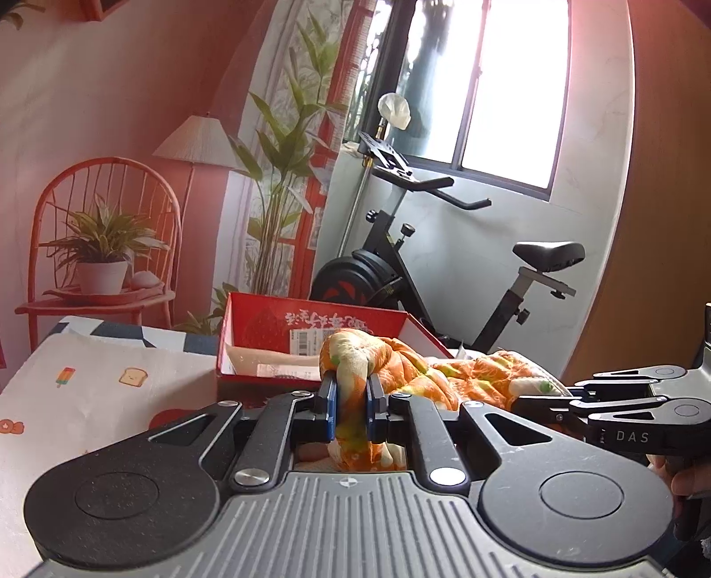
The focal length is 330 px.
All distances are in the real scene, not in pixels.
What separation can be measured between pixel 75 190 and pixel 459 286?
4.592ft

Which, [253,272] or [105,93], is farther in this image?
[253,272]

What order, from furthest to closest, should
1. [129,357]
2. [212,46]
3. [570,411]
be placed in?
[212,46]
[129,357]
[570,411]

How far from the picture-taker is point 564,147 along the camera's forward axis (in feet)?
3.356

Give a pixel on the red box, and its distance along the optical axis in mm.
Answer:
[311,320], 535 mm

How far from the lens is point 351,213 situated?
5.483ft

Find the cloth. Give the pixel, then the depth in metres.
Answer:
(400, 360), 0.175 metres

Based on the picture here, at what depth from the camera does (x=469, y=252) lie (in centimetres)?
134.5

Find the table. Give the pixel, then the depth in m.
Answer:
[111, 400], 0.353 m

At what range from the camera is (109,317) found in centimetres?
69.9

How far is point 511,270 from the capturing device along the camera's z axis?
47.91 inches

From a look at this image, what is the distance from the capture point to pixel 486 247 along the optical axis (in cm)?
128.8

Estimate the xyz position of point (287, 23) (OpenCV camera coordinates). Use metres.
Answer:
(-0.183, -0.808, 0.709)

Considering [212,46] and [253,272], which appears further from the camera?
[253,272]

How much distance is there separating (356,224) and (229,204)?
0.907m

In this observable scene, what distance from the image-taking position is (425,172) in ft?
4.751

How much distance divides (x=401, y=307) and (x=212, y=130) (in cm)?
93.9

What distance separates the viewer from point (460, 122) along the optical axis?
1443 millimetres

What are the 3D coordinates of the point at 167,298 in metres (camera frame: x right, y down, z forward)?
(-0.505, -0.004, 0.826)

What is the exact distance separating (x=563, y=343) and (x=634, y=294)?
68.3 centimetres
